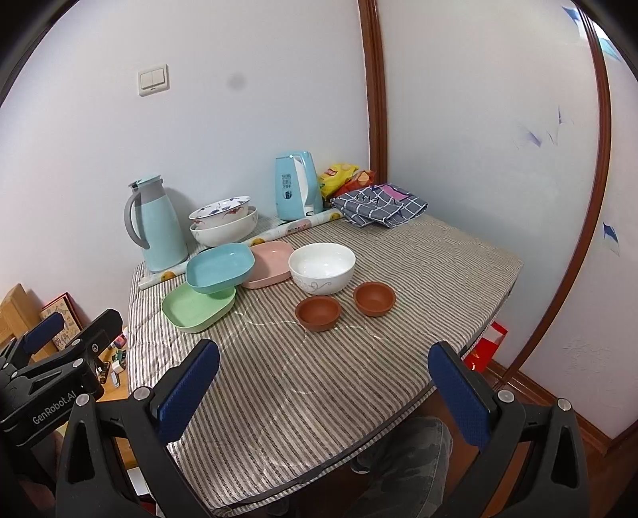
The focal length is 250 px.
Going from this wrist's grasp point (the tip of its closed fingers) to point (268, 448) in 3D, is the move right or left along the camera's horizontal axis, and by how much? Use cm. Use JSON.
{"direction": "left", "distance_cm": 6.7}

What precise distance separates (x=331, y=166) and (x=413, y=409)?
32.89 inches

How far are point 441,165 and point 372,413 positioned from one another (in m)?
0.83

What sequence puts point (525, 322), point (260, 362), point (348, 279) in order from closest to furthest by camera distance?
point (260, 362) → point (348, 279) → point (525, 322)

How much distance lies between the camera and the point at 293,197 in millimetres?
689

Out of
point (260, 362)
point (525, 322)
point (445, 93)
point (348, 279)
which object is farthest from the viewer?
point (525, 322)

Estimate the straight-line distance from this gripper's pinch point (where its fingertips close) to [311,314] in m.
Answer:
0.27

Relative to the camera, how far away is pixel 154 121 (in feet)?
1.51

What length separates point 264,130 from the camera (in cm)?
67.0

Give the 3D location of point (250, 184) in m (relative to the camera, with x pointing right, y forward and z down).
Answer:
(-0.237, 0.729, -0.280)

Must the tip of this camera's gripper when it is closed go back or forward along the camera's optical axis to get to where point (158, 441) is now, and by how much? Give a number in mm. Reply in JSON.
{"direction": "back", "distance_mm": 85}

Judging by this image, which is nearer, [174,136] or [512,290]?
[174,136]

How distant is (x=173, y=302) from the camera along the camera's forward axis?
1.414ft

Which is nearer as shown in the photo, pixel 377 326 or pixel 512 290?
pixel 377 326

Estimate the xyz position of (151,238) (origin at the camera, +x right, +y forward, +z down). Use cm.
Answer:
(-42.6, 49.3, -8.3)

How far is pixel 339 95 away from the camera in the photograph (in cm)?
74.7

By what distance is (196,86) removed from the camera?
47.5 centimetres

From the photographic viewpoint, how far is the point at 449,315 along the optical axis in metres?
0.39

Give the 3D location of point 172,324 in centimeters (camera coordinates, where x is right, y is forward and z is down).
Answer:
(-29.1, 39.8, 10.2)

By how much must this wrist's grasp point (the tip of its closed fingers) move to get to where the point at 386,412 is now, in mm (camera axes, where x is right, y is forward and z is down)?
(77, 136, 140)

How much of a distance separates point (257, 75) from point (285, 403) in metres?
0.84

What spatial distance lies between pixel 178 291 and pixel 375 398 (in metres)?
0.42

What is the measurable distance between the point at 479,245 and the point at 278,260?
21.40 inches

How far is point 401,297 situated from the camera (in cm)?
43.8

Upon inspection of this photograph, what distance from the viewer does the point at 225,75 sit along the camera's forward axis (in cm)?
50.5

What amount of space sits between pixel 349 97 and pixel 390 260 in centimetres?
69.3

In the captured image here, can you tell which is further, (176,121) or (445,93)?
(445,93)
